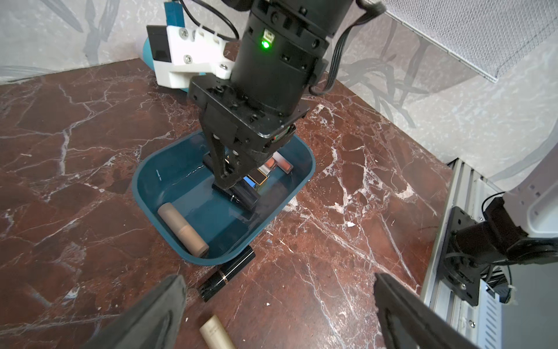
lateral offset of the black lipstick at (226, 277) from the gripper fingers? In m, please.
0.064m to the left.
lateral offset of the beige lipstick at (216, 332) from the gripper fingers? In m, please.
0.068m to the left.
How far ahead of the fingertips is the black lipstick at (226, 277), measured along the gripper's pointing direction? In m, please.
0.103m.
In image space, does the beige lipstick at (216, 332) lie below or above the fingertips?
Below.
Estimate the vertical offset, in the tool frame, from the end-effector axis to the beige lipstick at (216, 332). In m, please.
0.155m down.
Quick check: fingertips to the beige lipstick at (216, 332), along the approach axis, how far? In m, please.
0.056m.
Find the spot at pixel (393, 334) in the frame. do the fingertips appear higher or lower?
Higher.
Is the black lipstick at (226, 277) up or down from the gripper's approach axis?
Down.
